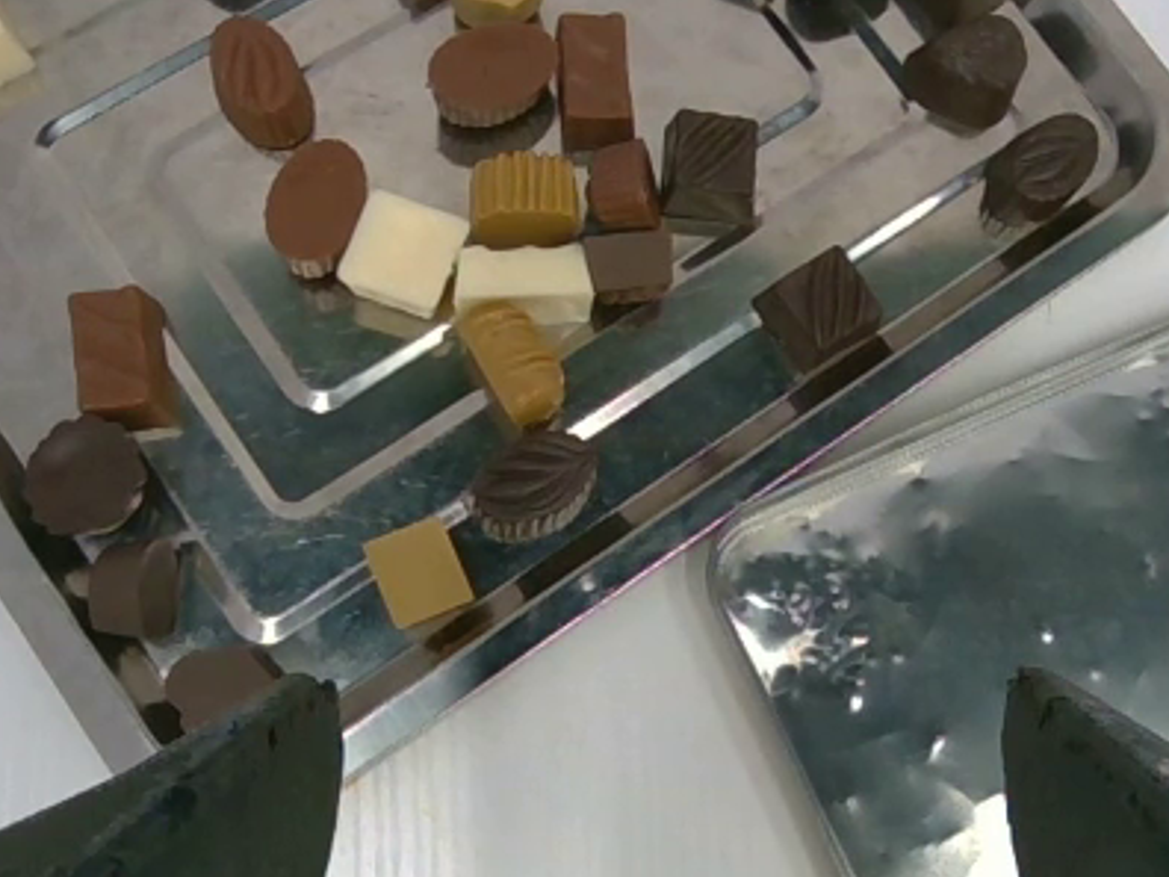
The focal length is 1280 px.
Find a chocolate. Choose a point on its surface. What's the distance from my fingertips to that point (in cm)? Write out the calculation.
Where the fingertips would meet: pixel (666, 693), depth: about 14.9 cm
Chocolate: pixel (261, 84), depth: about 33.9 cm
Forward = object depth - fingertip depth = 33.9 - 14.9 = 19.0 cm
Right of the fingertips: about -11.1 cm
Down from the fingertips: about -13.9 cm
Distance = sqrt(forward^2 + right^2 + down^2) = sqrt(19.0^2 + (-11.1)^2 + (-13.9)^2) = 26.0 cm
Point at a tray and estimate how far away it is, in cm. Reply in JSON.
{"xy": [338, 438], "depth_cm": 33.5}
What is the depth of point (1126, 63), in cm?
37.3
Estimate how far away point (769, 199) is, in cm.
36.3
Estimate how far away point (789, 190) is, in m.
0.36
